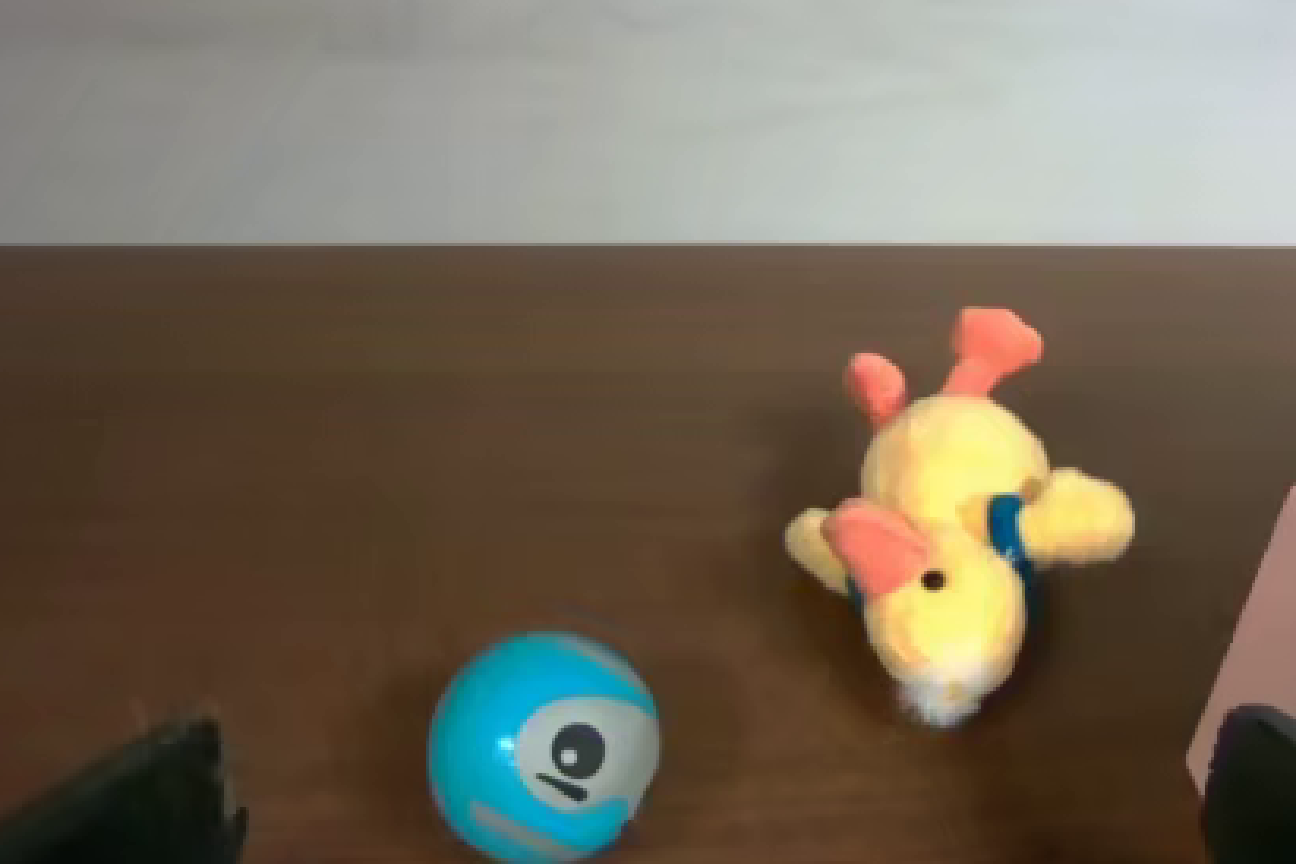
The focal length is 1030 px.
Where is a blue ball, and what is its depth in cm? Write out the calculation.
Position in the image: (543, 736)
Edges: (430, 750), (657, 750)
Apparent span = 657 − 430 = 227 px
Physical span ≈ 5.5 cm
Distance from the camera = focal length × physical span / apparent span = 1030 × 5.5 / 227 = 25.0 cm
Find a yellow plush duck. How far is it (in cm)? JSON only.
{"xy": [969, 515], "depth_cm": 32.7}
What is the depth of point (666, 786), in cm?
29.2
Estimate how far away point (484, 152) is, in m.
0.586
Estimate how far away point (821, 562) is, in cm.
35.1
